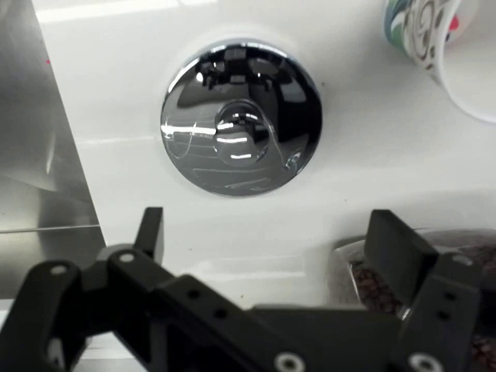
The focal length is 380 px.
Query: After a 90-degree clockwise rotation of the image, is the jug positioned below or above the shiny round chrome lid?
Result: Below.
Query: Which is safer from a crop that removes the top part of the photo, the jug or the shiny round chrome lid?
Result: The jug.
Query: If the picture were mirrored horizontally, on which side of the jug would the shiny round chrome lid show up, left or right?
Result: Right.
